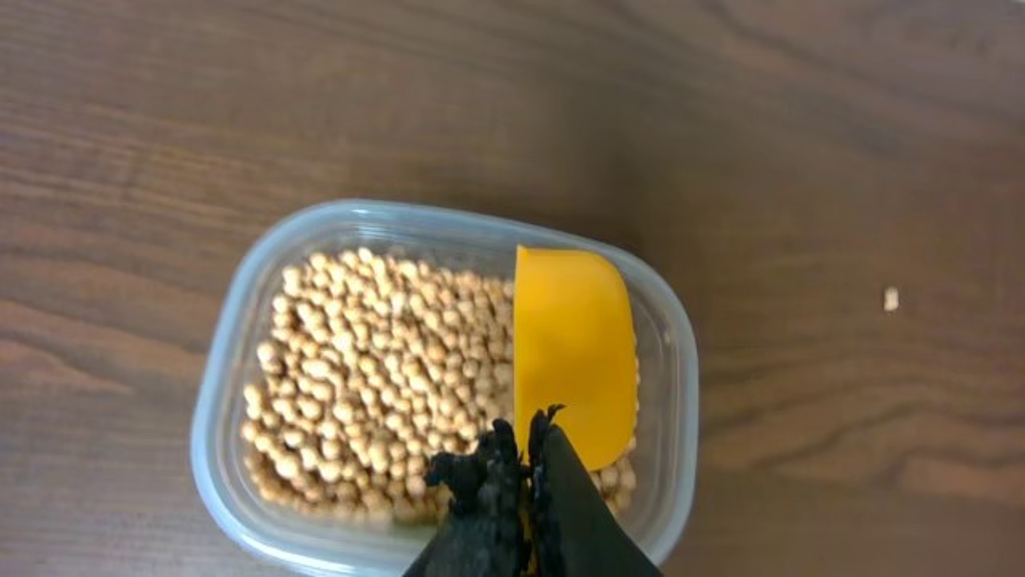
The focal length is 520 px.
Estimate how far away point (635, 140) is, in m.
0.29
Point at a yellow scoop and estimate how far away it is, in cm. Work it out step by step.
Location: (574, 326)
Endpoints: (514, 358), (635, 358)
Size in pixels = 635 - 514 = 121 px
True size: about 2.9 cm
Distance from the camera = focal length * true size / size in pixels = 520 * 2.9 / 121 = 12.5 cm
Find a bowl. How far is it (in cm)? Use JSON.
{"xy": [465, 241], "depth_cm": 18.7}
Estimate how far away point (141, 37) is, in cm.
25.7
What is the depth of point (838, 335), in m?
0.29
